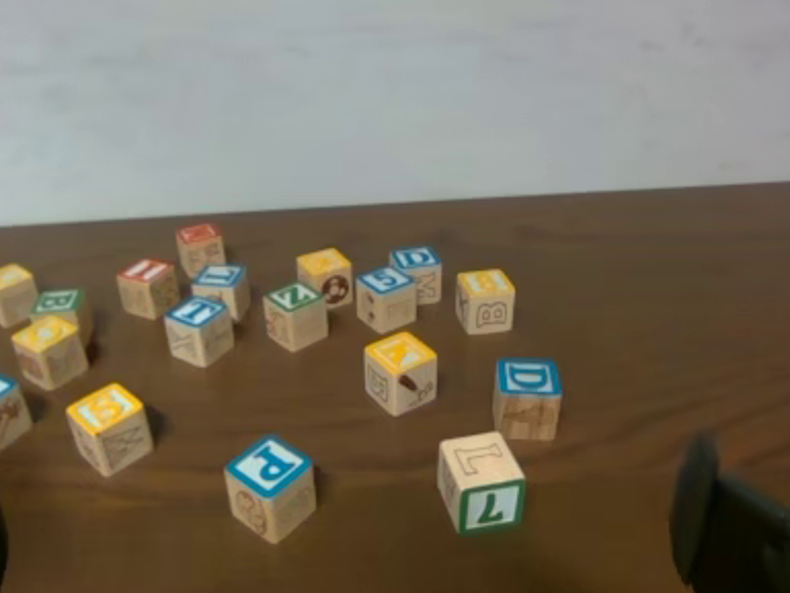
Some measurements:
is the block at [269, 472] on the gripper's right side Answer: no
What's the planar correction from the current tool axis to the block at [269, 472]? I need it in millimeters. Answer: left by 30, then down by 123
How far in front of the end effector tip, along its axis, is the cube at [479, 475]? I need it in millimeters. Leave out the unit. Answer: 161
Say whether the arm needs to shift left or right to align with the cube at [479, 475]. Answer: right
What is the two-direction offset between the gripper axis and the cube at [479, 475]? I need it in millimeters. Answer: right by 62, then down by 120
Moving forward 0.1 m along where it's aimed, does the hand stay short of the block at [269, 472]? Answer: yes
